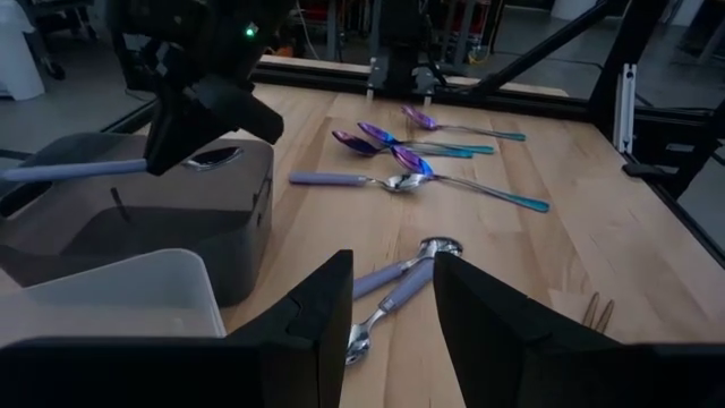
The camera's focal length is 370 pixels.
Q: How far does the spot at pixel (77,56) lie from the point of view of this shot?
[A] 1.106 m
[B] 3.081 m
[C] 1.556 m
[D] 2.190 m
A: [B] 3.081 m
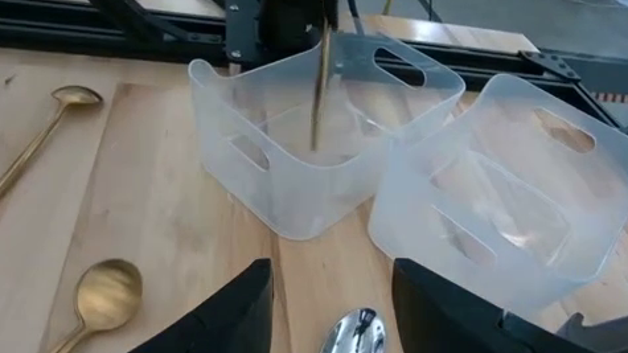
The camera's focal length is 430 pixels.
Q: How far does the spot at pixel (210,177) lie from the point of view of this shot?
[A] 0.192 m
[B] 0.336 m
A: [B] 0.336 m
